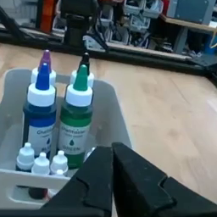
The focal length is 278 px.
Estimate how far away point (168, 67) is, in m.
0.729
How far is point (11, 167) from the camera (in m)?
0.307
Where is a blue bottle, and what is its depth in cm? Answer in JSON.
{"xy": [41, 113], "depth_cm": 27.8}
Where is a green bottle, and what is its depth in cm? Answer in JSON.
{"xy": [76, 117], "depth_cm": 28.9}
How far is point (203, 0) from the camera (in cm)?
210.9
